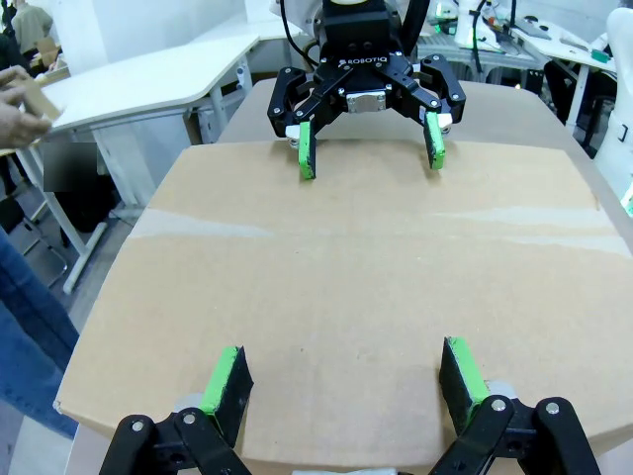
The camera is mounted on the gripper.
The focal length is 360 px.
Prompt: how much further back is the spot at column 575, row 64 compared to the spot at column 413, row 453
Round it.
Response: ~121cm

Prompt: Tell me if the spot at column 60, row 436 is farther away than the spot at column 357, row 173. (Y/N)
Response: Y

Prompt: Straight-line distance, the spot at column 483, row 289 to the spot at column 311, row 111? Round it.
Response: ~17cm

Prompt: Of the spot at column 311, row 111 and the spot at column 483, row 289, which lies nearer to the camera?
Response: the spot at column 483, row 289

